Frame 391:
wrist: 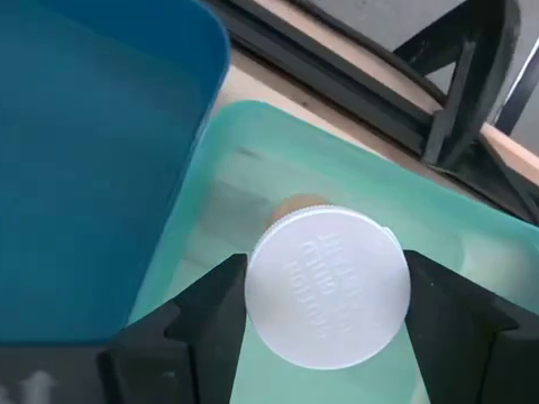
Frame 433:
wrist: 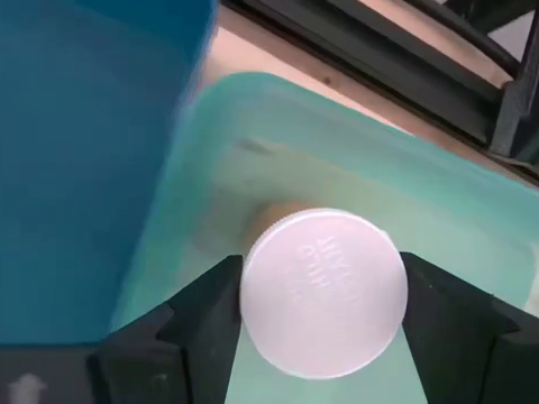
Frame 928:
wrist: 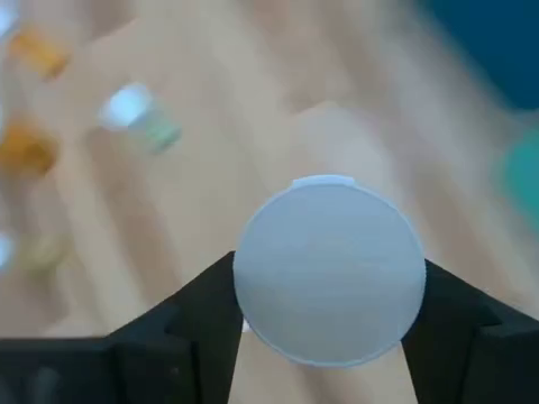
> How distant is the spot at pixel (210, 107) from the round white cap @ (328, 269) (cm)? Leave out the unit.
25.2
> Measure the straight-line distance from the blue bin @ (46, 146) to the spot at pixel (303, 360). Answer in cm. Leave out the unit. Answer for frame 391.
16.5
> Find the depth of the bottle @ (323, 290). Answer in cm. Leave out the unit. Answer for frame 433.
9.3
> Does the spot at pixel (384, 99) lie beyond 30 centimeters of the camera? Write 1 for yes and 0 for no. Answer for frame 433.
0
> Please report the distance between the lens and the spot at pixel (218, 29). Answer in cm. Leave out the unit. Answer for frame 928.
31.6
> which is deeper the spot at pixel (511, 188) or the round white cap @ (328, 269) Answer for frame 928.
spot at pixel (511, 188)
